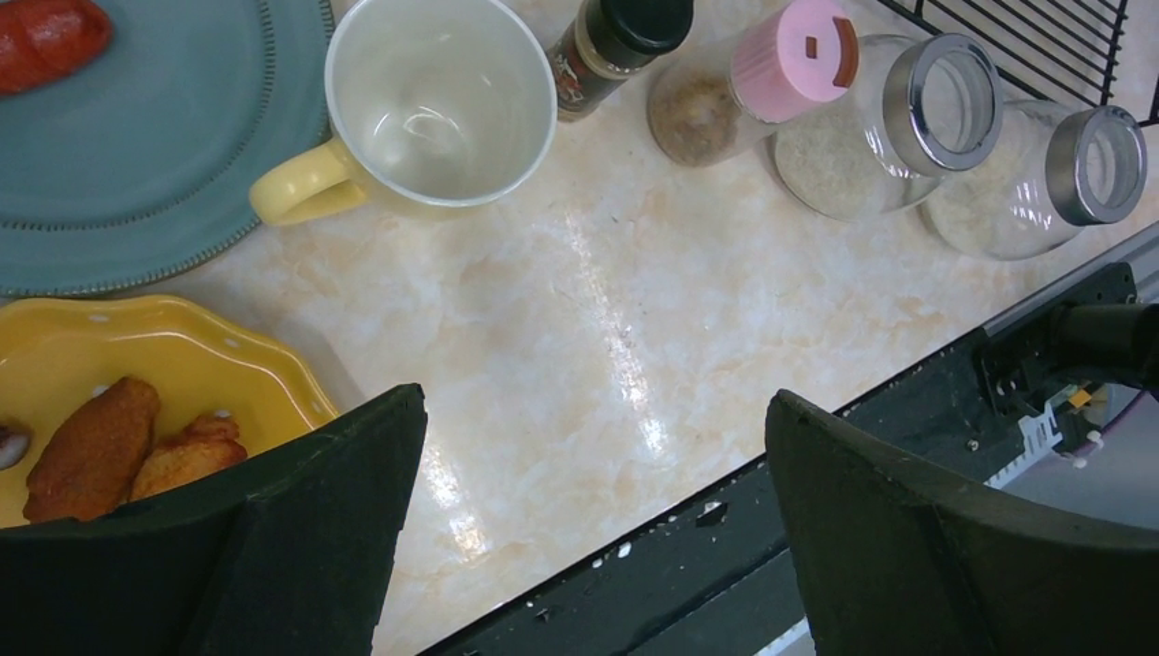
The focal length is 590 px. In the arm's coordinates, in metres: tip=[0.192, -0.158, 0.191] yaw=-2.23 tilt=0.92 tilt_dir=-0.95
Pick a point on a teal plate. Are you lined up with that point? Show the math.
Teal plate: at (151, 152)
Going straight down, the gripper lands at: (469, 363)
Gap right in the image ≈ -0.142 m
Gap up in the image ≈ 0.095 m
Image right, in the arm's axes = (cos(yaw), sin(yaw)) = (cos(-2.23), sin(-2.23)) = (-0.612, -0.790)
Image up, in the arm's axes = (-sin(yaw), cos(yaw)) = (0.790, -0.612)
Move = gap right · image right + gap up · image up = -0.142 · (-0.612, -0.790) + 0.095 · (0.790, -0.612) = (0.162, 0.054) m
New position = tip + move = (0.192, -0.158) + (0.162, 0.054) = (0.354, -0.104) m
Length of the move = √(0.162² + 0.054²) = 0.171 m
Lined up (within 0.02 m)? 0.171 ≥ 0.02, so no
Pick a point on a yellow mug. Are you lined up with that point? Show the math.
Yellow mug: at (439, 103)
Going straight down, the gripper lands at: (469, 363)
Gap right in the image ≈ -0.020 m
Gap up in the image ≈ 0.130 m
Image right, in the arm's axes = (cos(yaw), sin(yaw)) = (cos(-2.23), sin(-2.23)) = (-0.612, -0.790)
Image up, in the arm's axes = (-sin(yaw), cos(yaw)) = (0.790, -0.612)
Move = gap right · image right + gap up · image up = -0.020 · (-0.612, -0.790) + 0.130 · (0.790, -0.612) = (0.115, -0.064) m
New position = tip + move = (0.192, -0.158) + (0.115, -0.064) = (0.307, -0.222) m
Length of the move = √(0.115² + (-0.064)²) = 0.132 m
Lined up (within 0.02 m)? 0.132 ≥ 0.02, so no
